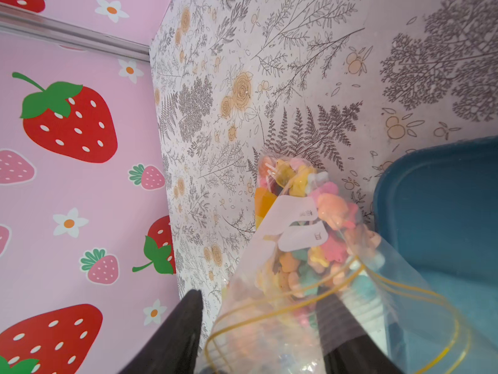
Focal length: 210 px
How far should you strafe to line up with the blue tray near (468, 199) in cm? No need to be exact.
12 cm right
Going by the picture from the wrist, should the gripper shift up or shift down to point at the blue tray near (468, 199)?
up
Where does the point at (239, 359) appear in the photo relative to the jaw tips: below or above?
below
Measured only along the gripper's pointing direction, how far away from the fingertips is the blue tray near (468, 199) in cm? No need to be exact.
about 5 cm
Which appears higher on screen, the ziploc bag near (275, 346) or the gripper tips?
the gripper tips
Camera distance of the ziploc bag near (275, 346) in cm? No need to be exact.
about 7 cm
